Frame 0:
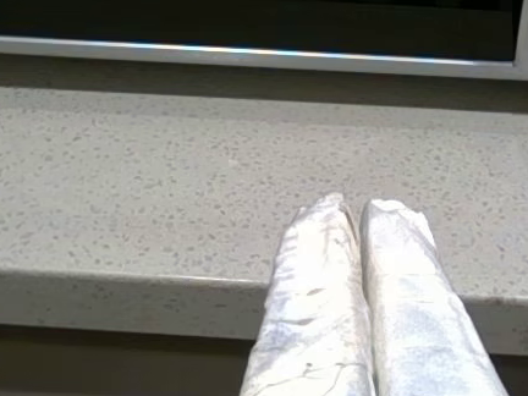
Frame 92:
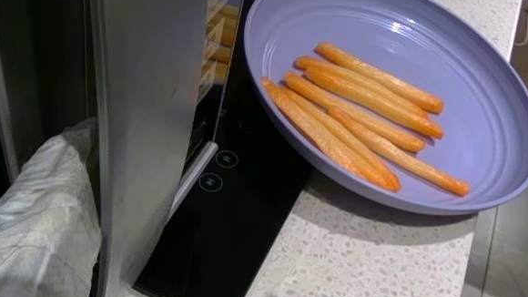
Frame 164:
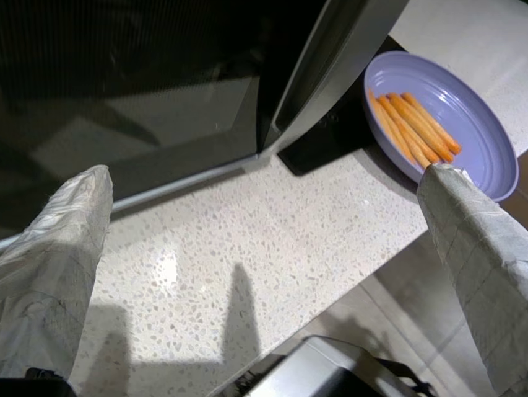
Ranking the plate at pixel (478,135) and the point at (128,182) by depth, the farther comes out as the plate at pixel (478,135).
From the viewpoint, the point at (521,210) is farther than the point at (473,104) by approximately 1266 mm.
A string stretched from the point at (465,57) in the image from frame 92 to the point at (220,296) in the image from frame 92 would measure 259 mm.
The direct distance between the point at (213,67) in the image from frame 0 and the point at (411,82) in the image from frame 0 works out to 118 mm.
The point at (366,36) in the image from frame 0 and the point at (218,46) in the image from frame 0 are 80 mm apart.
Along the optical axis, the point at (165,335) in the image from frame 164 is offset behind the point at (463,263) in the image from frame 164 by 129 mm.
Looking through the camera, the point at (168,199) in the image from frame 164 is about 279 mm away.
